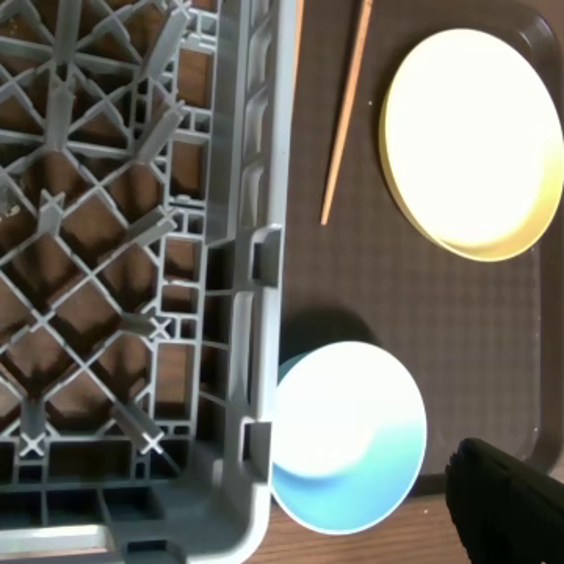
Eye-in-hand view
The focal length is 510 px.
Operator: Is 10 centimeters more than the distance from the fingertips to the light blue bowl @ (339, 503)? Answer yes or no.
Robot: No.
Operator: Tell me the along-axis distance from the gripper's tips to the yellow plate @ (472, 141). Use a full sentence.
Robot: The axial distance from the jaws to the yellow plate @ (472, 141) is 35.6 centimeters.
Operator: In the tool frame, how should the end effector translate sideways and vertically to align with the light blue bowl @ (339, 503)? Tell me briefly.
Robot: The gripper should go 8.6 centimeters right and 20.5 centimeters down.
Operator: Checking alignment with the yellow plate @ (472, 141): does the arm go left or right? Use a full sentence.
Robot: The side of the gripper that the yellow plate @ (472, 141) is on is the right.
